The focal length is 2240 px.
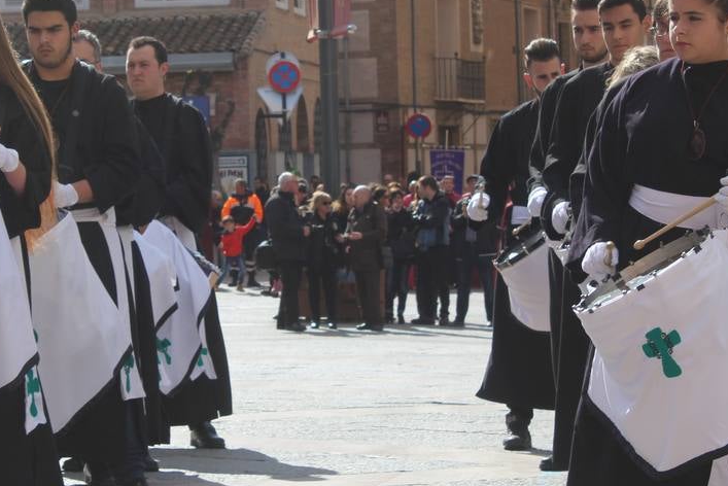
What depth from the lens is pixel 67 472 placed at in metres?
10.3

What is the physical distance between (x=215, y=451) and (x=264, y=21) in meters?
33.0

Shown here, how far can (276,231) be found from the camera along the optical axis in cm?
2610

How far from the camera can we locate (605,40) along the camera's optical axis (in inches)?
378

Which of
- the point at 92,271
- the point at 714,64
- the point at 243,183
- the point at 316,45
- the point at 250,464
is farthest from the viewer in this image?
the point at 316,45

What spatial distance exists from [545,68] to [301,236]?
49.2ft

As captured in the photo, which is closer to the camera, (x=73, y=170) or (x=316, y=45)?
(x=73, y=170)

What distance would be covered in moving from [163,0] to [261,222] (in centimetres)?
1115

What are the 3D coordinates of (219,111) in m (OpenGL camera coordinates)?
(-2.80, 2.55, -43.43)

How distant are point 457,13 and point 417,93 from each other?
4.00m

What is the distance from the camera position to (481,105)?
2434 inches

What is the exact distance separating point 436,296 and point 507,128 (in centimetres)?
1668

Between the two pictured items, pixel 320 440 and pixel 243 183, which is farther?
pixel 243 183

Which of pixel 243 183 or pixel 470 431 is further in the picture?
pixel 243 183

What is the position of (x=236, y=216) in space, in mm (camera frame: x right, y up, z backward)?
(-891, 183, -15595)

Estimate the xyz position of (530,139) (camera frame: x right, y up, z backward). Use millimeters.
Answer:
(819, 509, -11019)

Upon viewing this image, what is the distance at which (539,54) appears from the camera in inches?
444

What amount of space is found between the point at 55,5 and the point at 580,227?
2752 mm

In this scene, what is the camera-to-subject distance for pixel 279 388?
51.9 feet

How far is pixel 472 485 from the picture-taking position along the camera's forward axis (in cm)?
952

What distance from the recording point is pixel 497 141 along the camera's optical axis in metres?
11.1

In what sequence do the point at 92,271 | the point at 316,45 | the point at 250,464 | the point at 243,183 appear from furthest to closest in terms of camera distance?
1. the point at 316,45
2. the point at 243,183
3. the point at 250,464
4. the point at 92,271

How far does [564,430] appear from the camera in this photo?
901 centimetres
